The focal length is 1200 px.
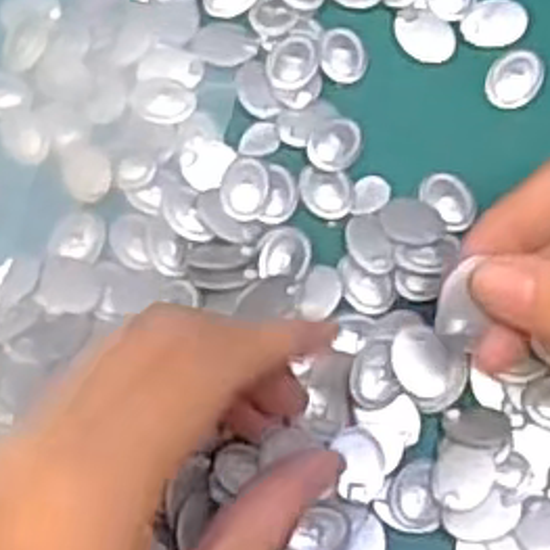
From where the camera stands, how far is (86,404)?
0.24 m

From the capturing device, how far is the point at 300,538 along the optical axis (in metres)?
0.30

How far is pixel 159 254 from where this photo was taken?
335mm

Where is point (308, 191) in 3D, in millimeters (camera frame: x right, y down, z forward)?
(9, -24, 344)

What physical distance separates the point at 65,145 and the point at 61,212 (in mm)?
20

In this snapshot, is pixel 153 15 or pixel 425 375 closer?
pixel 425 375

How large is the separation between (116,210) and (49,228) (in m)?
0.02

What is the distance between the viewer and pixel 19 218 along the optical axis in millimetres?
338

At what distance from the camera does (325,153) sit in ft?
1.14

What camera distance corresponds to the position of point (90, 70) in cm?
35.2

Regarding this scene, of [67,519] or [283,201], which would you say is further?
[283,201]

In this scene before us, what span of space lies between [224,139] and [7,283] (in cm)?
7.5

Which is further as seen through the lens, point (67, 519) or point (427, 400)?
point (427, 400)

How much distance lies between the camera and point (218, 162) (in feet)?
1.13

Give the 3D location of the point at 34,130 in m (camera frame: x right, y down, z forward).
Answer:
(-0.070, -0.042, 0.346)

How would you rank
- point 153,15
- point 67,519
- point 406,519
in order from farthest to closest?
point 153,15 → point 406,519 → point 67,519

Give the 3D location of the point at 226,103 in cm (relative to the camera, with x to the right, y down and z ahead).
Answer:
(-1.4, -5.0, 35.1)

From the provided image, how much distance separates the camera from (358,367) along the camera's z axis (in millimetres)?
325

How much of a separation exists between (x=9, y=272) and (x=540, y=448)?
0.15 m

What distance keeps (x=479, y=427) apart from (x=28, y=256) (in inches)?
5.18

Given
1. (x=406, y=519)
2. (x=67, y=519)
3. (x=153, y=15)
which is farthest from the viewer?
(x=153, y=15)

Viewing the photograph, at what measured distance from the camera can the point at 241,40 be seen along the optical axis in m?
0.36

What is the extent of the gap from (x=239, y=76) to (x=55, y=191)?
0.06m
